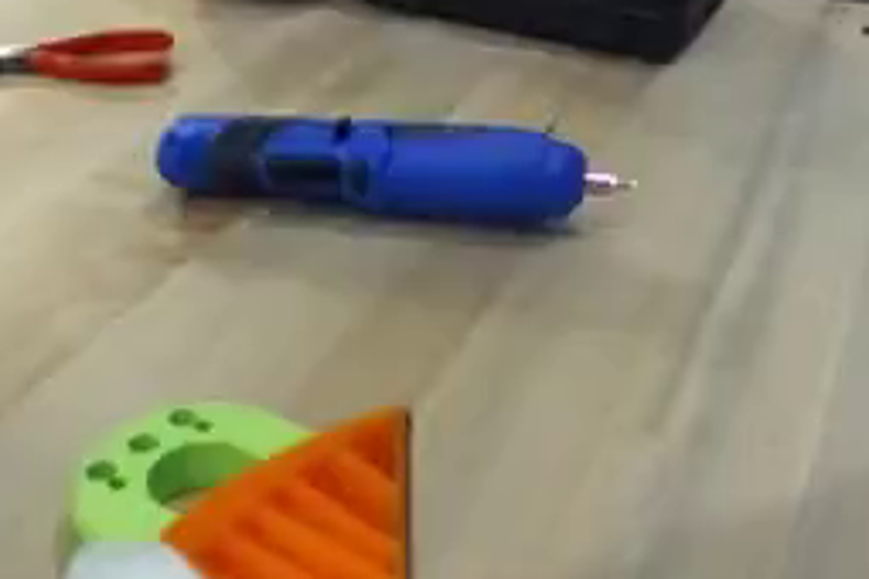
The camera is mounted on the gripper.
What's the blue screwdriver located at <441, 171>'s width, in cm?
Around 4.1 centimetres

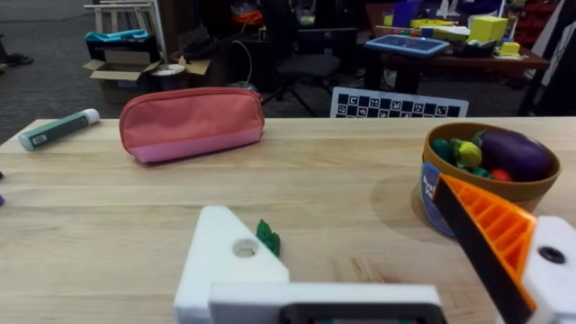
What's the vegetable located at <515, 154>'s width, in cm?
Around 4.7 centimetres

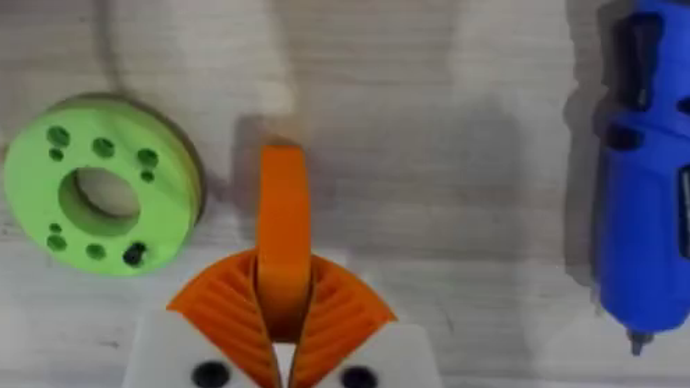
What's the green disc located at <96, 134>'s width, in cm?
Around 8.4 centimetres

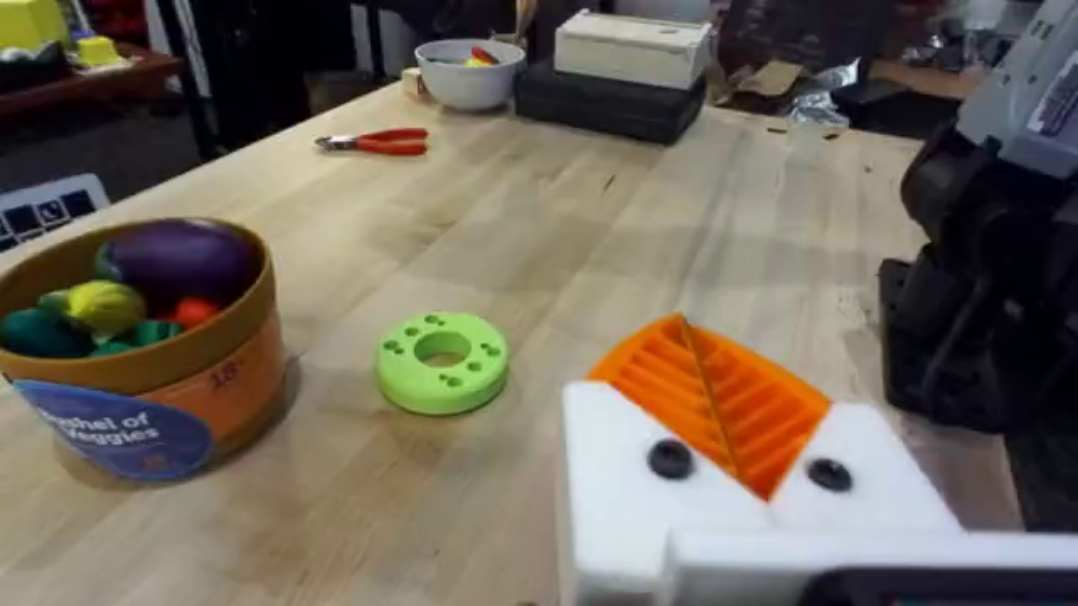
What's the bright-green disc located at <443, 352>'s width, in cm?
Around 8.5 centimetres

